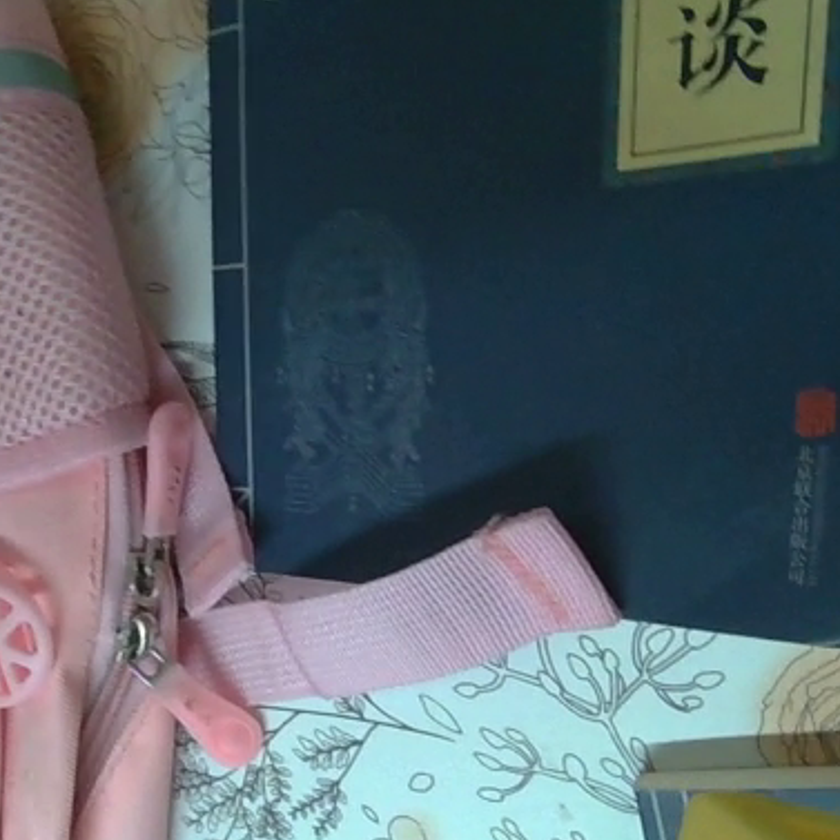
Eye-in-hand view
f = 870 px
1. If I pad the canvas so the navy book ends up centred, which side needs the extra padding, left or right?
right
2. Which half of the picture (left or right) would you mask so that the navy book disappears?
right
